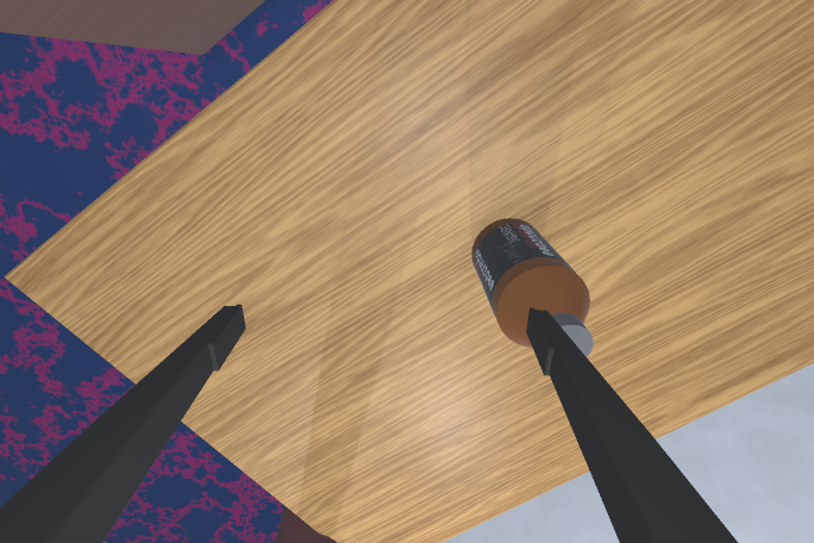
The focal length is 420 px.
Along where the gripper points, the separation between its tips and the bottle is 111 mm.
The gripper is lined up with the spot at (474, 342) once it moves 69 mm right and 165 mm down.
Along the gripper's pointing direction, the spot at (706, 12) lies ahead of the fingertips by 229 mm.
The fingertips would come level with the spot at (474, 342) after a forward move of 216 mm.
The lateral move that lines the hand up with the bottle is 85 mm right.
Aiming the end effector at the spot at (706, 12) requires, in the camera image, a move up.
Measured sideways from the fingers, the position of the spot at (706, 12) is 223 mm right.
